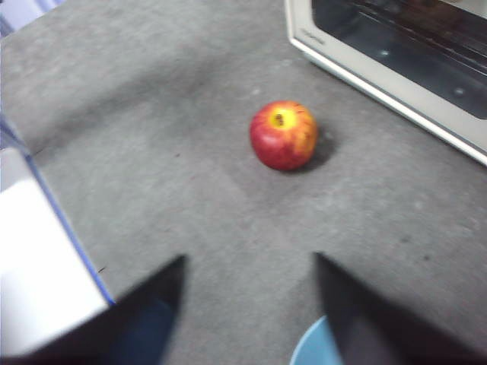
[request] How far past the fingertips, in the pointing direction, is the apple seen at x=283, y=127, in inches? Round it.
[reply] 10 inches
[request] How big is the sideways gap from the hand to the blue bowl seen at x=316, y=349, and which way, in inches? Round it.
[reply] Right: 2 inches
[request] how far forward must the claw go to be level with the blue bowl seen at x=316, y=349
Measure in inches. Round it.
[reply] 4 inches
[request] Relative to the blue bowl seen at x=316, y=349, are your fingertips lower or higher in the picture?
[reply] Higher
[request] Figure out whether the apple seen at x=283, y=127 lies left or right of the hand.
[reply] Right
